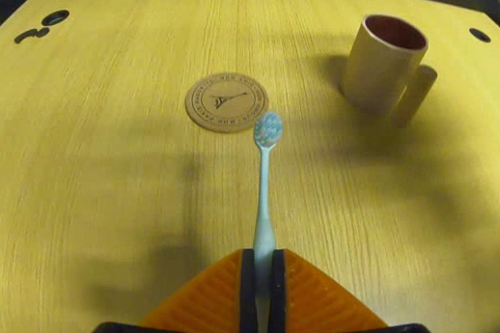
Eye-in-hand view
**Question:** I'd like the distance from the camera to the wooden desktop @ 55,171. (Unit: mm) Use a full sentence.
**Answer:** The z-distance from the camera to the wooden desktop @ 55,171 is 247mm.

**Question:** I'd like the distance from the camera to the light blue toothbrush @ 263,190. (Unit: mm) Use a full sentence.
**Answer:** The z-distance from the camera to the light blue toothbrush @ 263,190 is 155mm.

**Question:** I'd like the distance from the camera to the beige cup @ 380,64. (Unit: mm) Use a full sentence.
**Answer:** The z-distance from the camera to the beige cup @ 380,64 is 297mm.

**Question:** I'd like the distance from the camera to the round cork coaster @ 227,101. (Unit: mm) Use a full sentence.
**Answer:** The z-distance from the camera to the round cork coaster @ 227,101 is 332mm.

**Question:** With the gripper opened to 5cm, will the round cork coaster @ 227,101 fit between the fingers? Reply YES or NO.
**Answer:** NO

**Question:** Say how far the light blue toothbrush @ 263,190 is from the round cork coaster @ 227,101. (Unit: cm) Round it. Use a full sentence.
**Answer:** The light blue toothbrush @ 263,190 and the round cork coaster @ 227,101 sit about 19cm from each other.

